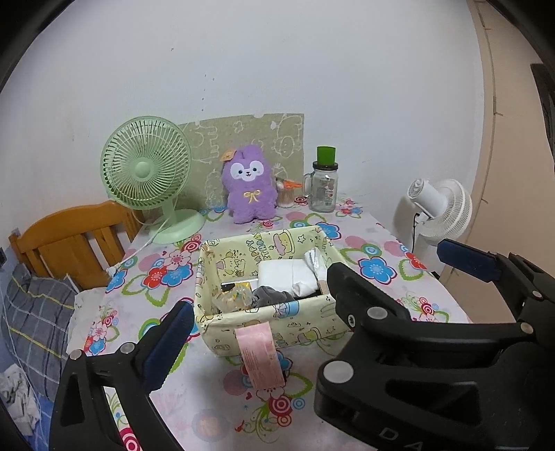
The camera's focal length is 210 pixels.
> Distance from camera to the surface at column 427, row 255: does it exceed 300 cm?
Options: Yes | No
No
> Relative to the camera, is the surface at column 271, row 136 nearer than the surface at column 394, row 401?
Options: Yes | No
No
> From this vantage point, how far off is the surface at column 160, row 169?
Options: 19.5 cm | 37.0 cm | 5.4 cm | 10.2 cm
37.0 cm
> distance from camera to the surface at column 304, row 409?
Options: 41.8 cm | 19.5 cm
19.5 cm
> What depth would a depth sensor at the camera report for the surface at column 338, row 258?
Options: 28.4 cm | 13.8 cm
28.4 cm
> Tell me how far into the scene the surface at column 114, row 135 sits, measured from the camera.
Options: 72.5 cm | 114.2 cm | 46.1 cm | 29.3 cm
29.3 cm
